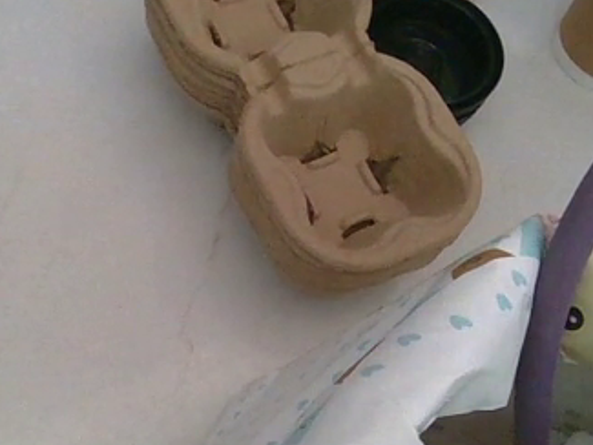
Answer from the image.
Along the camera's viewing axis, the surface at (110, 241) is 38 centimeters out.
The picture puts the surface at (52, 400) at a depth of 34 centimeters.
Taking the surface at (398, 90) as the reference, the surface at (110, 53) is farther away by 7 centimeters.
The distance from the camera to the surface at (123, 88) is 43 centimeters.
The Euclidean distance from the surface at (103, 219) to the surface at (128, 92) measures 9 centimeters.
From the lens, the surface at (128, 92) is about 43 centimeters away.
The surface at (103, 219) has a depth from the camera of 39 centimeters.
